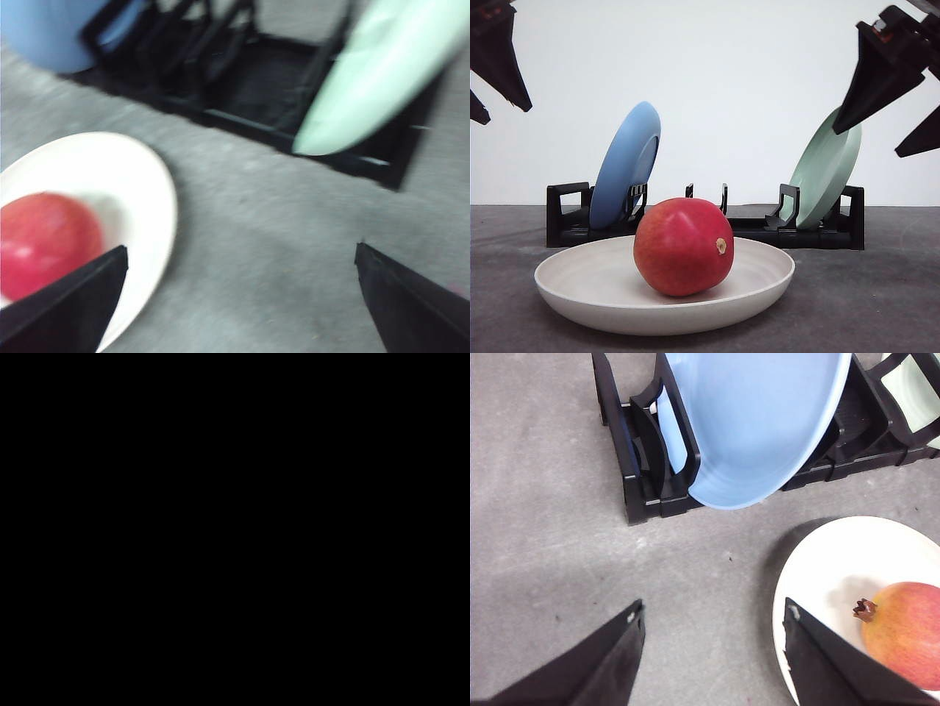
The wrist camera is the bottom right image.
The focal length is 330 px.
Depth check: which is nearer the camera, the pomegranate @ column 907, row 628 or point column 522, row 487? pomegranate @ column 907, row 628
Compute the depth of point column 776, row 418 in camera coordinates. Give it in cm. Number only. 23.0
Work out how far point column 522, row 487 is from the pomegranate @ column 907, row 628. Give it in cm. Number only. 32.5
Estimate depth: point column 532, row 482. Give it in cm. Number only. 29.2
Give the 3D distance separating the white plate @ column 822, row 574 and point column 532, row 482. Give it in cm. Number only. 27.1
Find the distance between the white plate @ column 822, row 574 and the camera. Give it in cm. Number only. 30.9
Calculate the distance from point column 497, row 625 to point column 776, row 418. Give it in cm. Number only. 25.1
